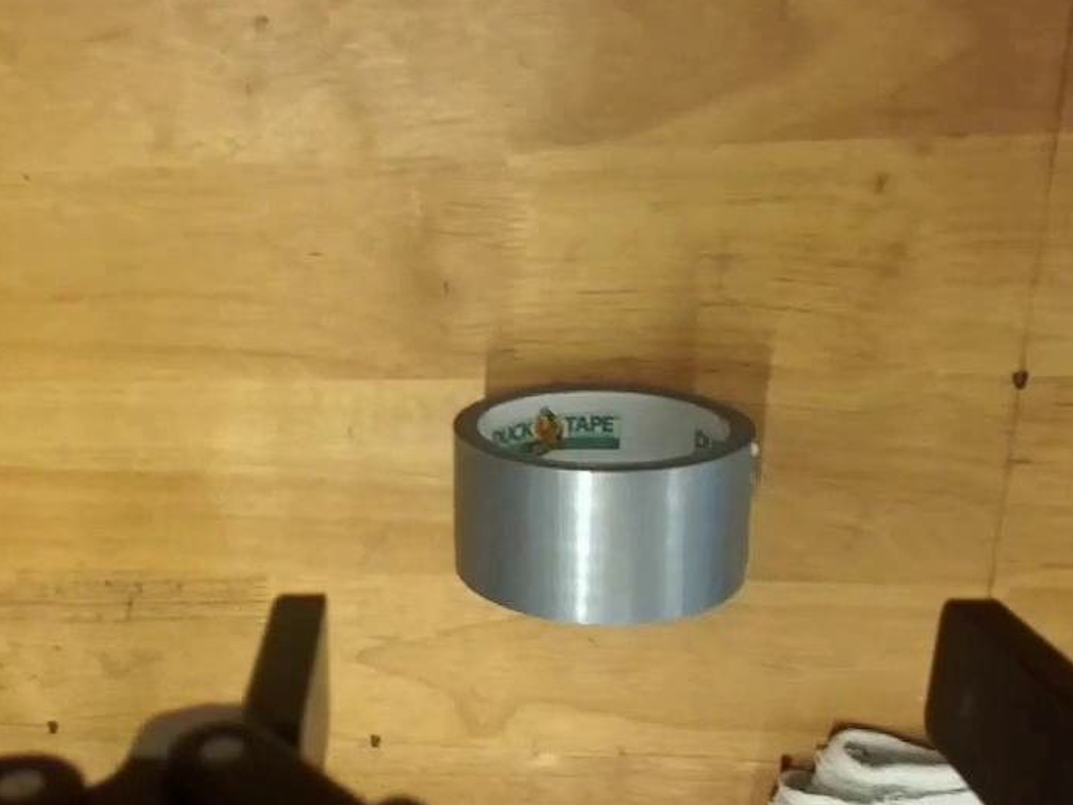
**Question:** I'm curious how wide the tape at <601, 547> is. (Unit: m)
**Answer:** That'd be about 0.089 meters.

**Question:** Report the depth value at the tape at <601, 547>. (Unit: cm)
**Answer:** Somewhere near 32.6 centimeters.

